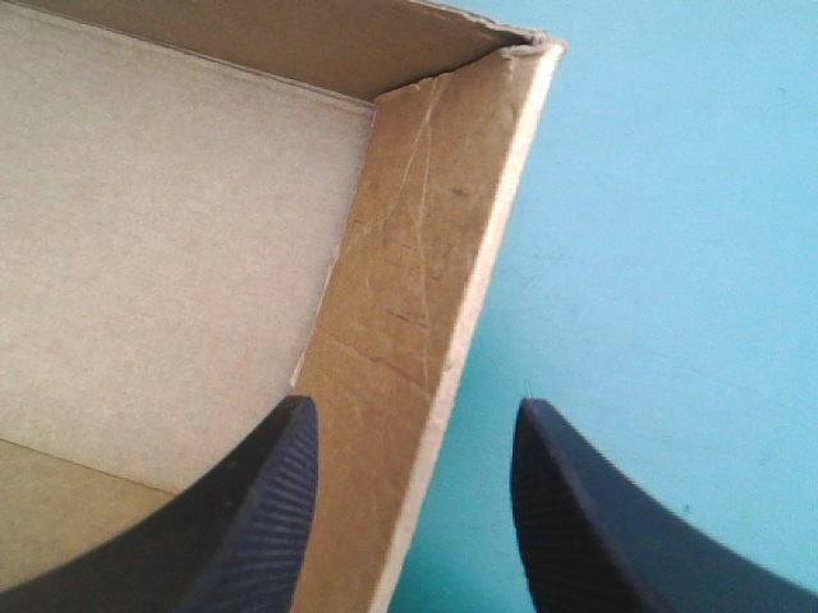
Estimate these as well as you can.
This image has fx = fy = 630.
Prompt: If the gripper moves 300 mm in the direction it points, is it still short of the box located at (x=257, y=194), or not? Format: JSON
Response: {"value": false}

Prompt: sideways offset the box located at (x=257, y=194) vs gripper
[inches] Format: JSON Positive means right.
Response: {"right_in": -2.5}

